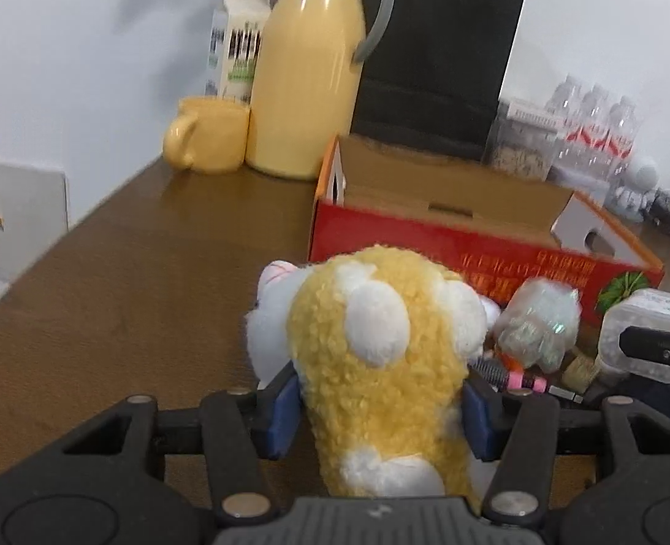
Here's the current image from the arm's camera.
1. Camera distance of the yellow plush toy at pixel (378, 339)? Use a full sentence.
Seen from the camera, the yellow plush toy at pixel (378, 339) lies at a depth of 116 mm.
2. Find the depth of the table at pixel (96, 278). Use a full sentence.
Judging by eye, the table at pixel (96, 278) is 321 mm from the camera.
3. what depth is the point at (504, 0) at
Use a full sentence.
The photo places the point at (504, 0) at a depth of 561 mm.
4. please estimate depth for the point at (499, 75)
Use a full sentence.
The estimated depth of the point at (499, 75) from the camera is 619 mm.
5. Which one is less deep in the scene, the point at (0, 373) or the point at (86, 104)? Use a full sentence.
Of the point at (0, 373) and the point at (86, 104), the lower depth value goes to the point at (0, 373).
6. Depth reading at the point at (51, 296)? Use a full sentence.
The photo places the point at (51, 296) at a depth of 292 mm.
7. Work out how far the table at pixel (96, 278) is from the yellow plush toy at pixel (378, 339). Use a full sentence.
The actual distance between the table at pixel (96, 278) and the yellow plush toy at pixel (378, 339) is close to 284 mm.
